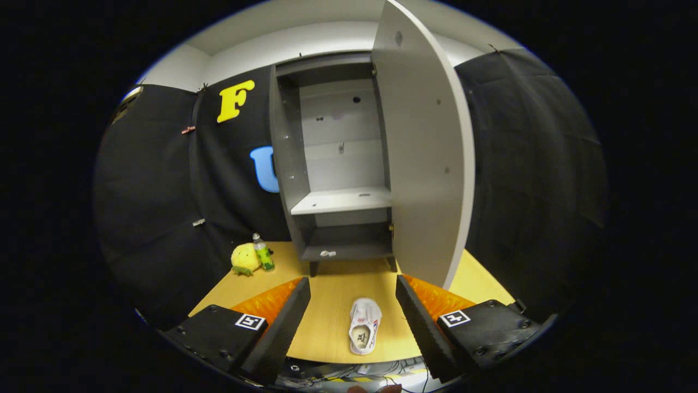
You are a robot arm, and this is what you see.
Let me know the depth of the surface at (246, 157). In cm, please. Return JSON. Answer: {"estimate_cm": 84.3}
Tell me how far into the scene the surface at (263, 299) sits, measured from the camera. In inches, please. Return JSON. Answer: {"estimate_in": 3.8}
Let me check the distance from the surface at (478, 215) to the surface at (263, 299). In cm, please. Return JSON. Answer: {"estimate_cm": 118.3}
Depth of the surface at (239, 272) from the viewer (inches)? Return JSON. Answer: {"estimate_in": 24.7}
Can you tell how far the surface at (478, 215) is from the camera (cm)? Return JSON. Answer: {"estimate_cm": 92.2}
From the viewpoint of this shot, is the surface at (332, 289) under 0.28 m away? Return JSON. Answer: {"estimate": false}
